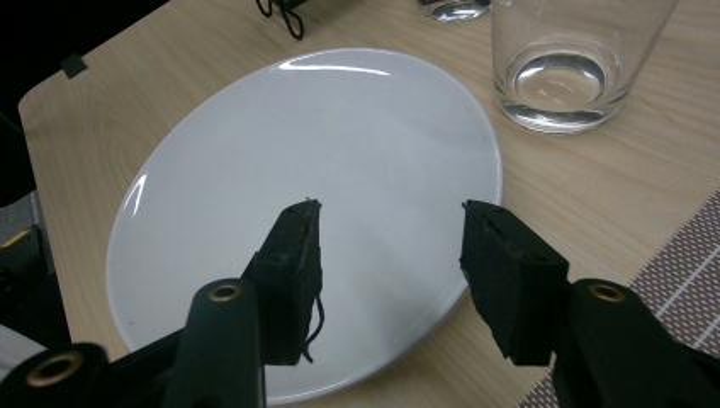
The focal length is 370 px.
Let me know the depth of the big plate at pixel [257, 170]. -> About 22.0 centimeters
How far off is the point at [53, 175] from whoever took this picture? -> About 28.3 centimeters
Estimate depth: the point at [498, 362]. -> About 13.8 centimeters
